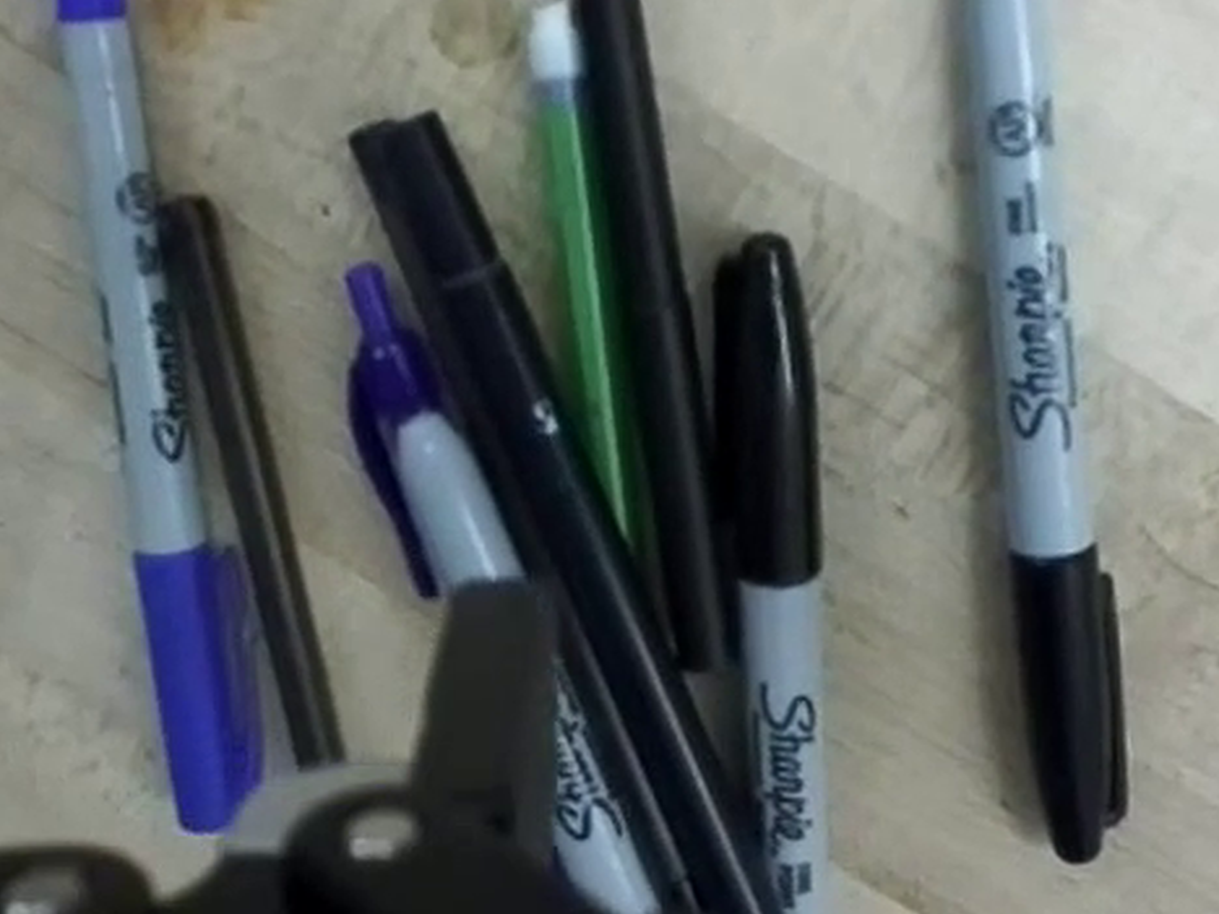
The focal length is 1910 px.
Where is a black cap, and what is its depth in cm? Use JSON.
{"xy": [767, 376], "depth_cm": 26.8}
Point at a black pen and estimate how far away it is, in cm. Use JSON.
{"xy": [188, 220], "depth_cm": 27.9}
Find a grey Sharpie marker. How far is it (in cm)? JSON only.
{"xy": [1069, 615], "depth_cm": 27.1}
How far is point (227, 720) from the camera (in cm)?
30.1
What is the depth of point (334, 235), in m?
0.282
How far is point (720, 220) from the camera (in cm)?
27.3
